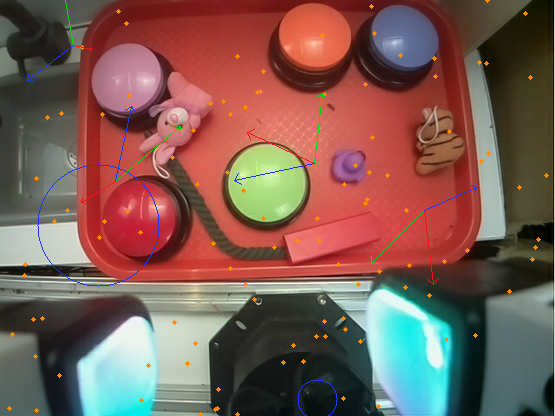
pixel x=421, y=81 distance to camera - 29.9 cm
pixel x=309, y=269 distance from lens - 27.6 cm
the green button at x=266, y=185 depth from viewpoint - 26.2 cm
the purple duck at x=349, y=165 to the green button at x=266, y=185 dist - 8.1 cm
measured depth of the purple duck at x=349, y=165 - 27.1 cm
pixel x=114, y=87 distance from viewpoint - 26.6 cm
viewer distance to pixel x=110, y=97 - 26.8 cm
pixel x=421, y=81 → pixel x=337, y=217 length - 17.6 cm
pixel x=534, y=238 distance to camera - 28.6 cm
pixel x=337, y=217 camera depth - 29.1 cm
